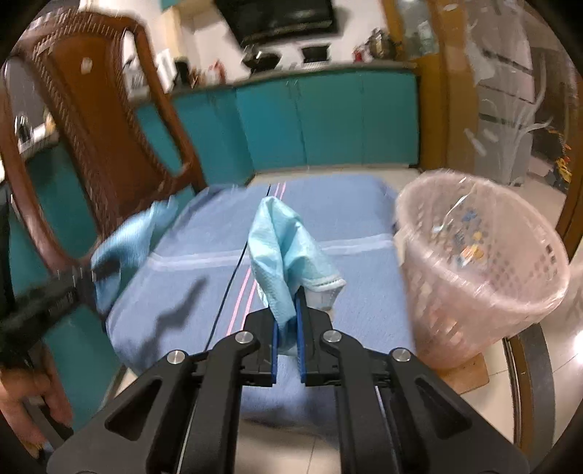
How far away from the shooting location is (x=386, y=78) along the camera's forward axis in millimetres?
1084

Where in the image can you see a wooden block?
(470,372)

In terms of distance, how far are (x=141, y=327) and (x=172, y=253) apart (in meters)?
0.154

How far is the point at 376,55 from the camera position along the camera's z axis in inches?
49.02

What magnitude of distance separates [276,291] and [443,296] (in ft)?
0.629

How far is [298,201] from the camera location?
1.350 ft

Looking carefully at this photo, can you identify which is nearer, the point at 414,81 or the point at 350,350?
the point at 350,350

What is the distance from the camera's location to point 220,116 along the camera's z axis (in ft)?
4.013

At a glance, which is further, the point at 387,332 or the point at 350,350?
the point at 387,332

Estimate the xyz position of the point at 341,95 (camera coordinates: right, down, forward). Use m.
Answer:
(0.346, -0.927, 1.234)

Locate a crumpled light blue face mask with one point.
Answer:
[284, 248]

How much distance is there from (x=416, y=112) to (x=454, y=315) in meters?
1.518

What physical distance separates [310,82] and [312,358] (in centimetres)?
156.4

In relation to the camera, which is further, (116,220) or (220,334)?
(116,220)

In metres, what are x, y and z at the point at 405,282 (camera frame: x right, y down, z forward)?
(0.130, 0.051, 0.223)

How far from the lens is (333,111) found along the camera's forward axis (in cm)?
131.8

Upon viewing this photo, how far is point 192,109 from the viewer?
3.141ft

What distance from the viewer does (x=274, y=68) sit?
1.393 meters

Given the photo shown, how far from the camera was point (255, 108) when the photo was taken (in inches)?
55.16

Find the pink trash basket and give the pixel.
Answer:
(485,263)
